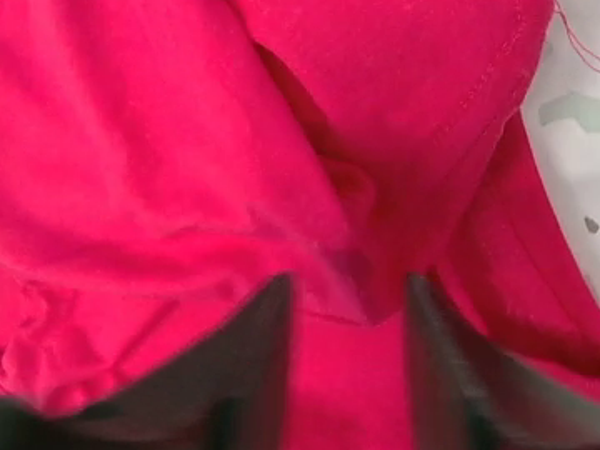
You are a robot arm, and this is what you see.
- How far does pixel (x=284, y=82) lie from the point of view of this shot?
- The camera is 17.1 cm from pixel (x=284, y=82).
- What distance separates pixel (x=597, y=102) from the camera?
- 17.0 cm, roughly.
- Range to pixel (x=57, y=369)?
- Roughly 27.1 cm.
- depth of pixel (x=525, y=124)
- It's roughly 17.9 cm from the lens.
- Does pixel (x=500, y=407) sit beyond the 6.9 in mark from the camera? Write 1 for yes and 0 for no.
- 0
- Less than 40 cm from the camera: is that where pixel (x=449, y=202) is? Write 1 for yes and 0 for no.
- 1
